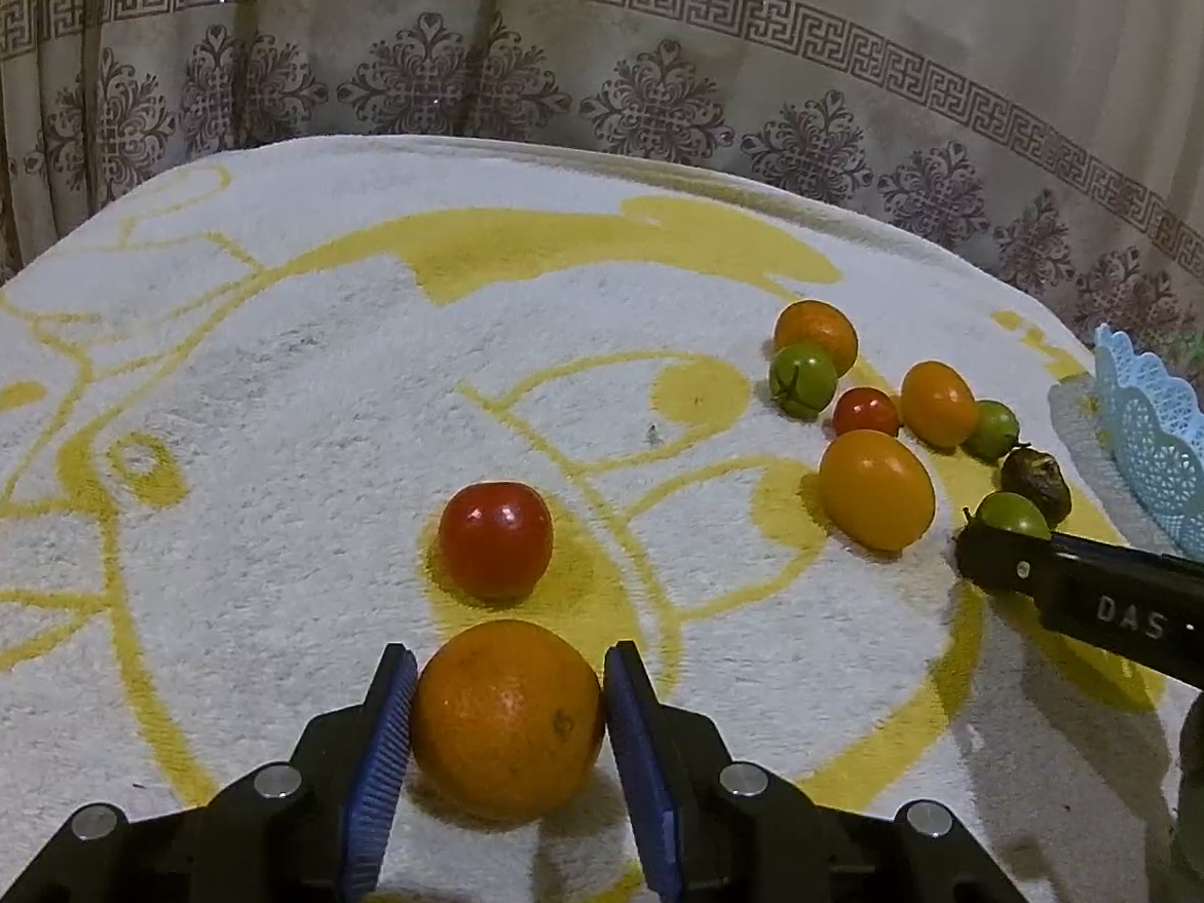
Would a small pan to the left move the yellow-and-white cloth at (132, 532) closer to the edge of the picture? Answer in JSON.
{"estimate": "no"}
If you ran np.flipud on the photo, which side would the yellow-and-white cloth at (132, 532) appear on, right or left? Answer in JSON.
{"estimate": "left"}
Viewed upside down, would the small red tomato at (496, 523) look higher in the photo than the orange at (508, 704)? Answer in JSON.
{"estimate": "no"}
